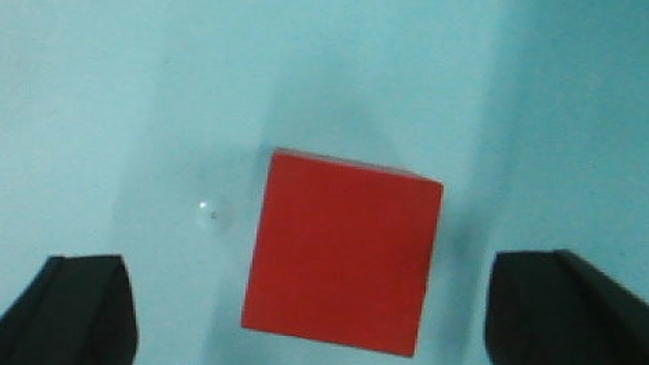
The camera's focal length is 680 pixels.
width of the red cube: 0.035 m
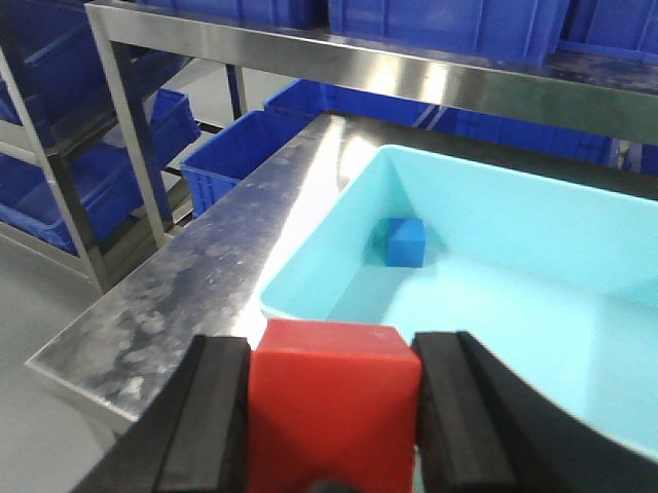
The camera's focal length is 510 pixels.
width of the small blue cube at 407,238: 0.034 m
